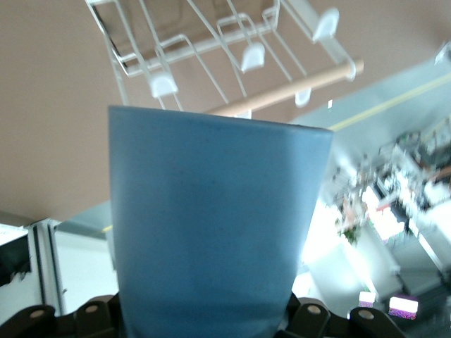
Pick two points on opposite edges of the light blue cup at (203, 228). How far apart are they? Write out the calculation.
Real span ≈ 6.5 cm
Endpoints: (112, 220), (305, 239)
Span in the image = √((305 - 112)² + (239 - 220)²) = 194 px
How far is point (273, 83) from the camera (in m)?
0.536
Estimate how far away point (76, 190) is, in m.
0.590
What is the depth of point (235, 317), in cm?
9.5
